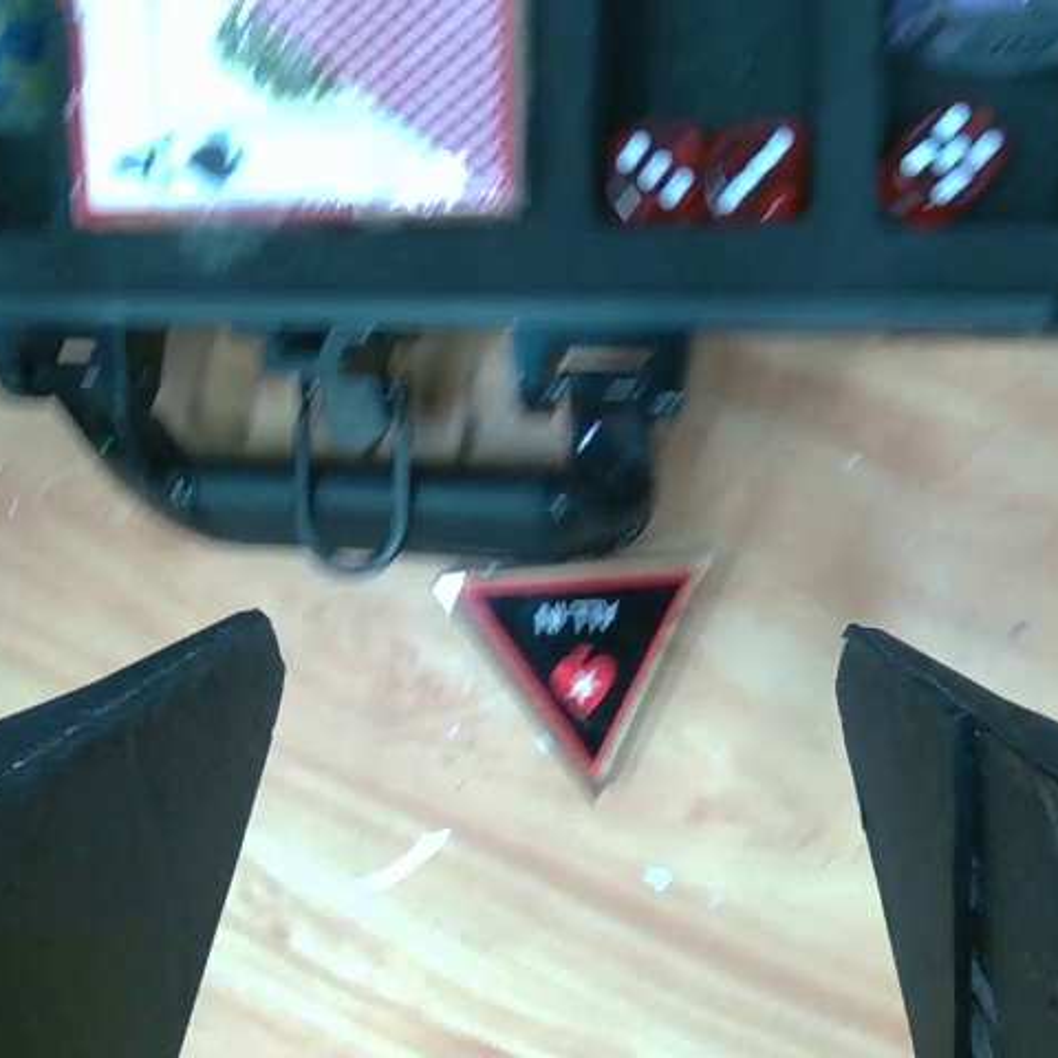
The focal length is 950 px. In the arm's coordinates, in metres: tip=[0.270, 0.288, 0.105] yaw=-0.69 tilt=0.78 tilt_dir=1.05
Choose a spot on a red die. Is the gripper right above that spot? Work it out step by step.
Red die: pixel (948, 155)
Spot straight below the gripper: (630, 559)
Offset right in the image ≈ 0.065 m
Offset up in the image ≈ 0.082 m
Image right, in the arm's axes = (cos(yaw), sin(yaw)) = (cos(-0.69), sin(-0.69)) = (0.771, -0.637)
Image up, in the arm's axes = (-sin(yaw), cos(yaw)) = (0.637, 0.771)
Move = offset right * image right + offset up * image up = 0.065 * (0.771, -0.637) + 0.082 * (0.637, 0.771) = (0.102, 0.022) m
Target = tip + move = (0.270, 0.288) + (0.102, 0.022) = (0.372, 0.310) m
Length of the move = sqrt(0.102^2 + 0.022^2) = 0.104 m
Lined up (within 0.02 m)? 0.104 >= 0.02, so no
